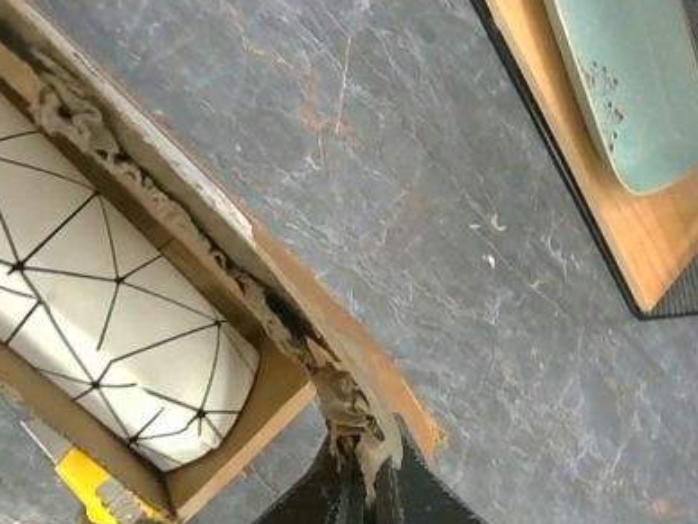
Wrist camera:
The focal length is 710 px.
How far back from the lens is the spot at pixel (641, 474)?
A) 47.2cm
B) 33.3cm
A) 47.2cm
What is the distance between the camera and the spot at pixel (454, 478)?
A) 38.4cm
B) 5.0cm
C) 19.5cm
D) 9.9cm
A) 38.4cm
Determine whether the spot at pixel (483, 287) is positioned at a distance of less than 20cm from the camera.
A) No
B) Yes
A) No
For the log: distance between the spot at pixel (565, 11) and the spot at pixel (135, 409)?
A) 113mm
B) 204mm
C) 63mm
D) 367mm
D) 367mm
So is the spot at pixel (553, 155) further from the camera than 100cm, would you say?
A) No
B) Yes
A) No
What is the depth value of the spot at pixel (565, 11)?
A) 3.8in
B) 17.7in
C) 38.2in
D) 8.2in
B) 17.7in
